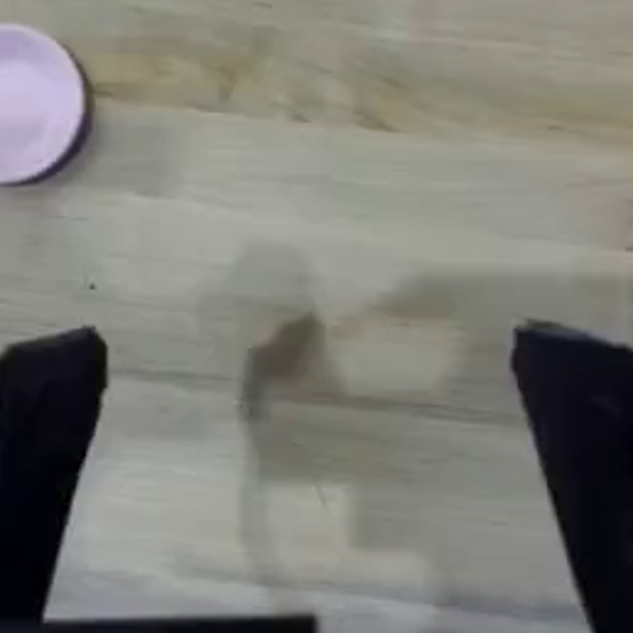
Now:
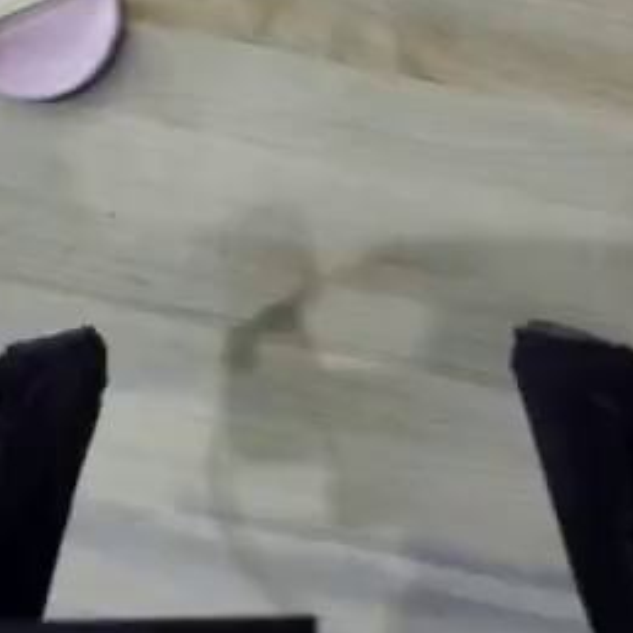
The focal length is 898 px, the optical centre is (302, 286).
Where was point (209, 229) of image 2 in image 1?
[187, 292]
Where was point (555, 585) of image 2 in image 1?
[560, 615]
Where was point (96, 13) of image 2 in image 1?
[64, 95]
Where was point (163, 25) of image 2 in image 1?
[128, 101]
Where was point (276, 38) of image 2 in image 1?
[236, 103]
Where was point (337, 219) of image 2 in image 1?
[310, 272]
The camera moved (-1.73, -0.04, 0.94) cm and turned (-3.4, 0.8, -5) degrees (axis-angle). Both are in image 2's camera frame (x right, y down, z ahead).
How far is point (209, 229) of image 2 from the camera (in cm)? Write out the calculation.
In image 1: (187, 292)
Lens distortion: small
Corrected for the turn = (187, 292) rotated by (3.4, -0.8, 5) degrees = (176, 228)
Shift in x = 176 - 209 = -33 px
Pixels from centre = 176 - 302 = -126 px
Depth = (focal length * move right - pixels from centre * move ahead) / shift = (898 * (-1.73) - (-126) * 0.94) / (-33) = (-1553.54 - (-118.44)) / (-33) = -1435.1 / (-33) = 43.5 cm
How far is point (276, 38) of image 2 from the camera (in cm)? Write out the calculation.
In image 1: (236, 103)
Lens distortion: small
Corrected for the turn = (236, 103) rotated by (3.4, -0.8, 5) degrees = (241, 41)
Shift in x = 241 - 276 = -35 px
Pixels from centre = 241 - 302 = -61 px
Depth = (focal length * move right - pixels from centre * move ahead) / shift = (898 * (-1.73) - (-61) * 0.94) / (-35) = (-1553.54 - (-57.34)) / (-35) = -1496.2 / (-35) = 42.7 cm
